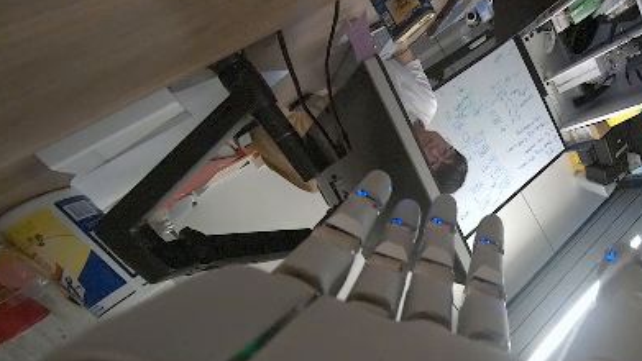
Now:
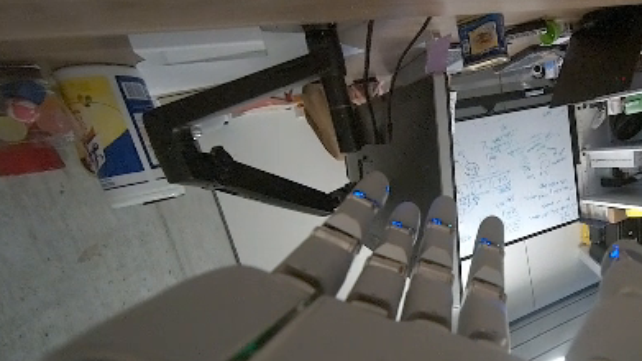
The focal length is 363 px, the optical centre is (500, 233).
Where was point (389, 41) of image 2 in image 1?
[310, 50]
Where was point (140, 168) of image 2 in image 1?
[121, 282]
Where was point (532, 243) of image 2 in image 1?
[529, 192]
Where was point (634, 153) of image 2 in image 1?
[596, 60]
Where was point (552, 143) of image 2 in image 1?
[513, 86]
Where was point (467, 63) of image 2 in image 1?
[395, 36]
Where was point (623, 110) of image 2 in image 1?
[570, 22]
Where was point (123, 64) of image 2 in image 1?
[58, 188]
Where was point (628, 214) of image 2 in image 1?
[610, 123]
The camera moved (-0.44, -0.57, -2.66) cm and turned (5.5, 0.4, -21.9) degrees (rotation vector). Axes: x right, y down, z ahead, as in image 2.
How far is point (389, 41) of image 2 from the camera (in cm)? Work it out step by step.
Match in image 1: (310, 50)
Lens distortion: small, but non-square pixels can throw off triangulation
Estimated depth: about 72.6 cm
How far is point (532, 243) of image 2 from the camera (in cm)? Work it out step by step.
Match in image 1: (529, 192)
Lens distortion: small
With the camera's turn undone = (529, 192) rotated by (-5.5, -0.4, 21.9) degrees = (533, 239)
Parallax in y = 239 - 243 = -4 px, too small to triangulate
Estimated depth: about 286.5 cm
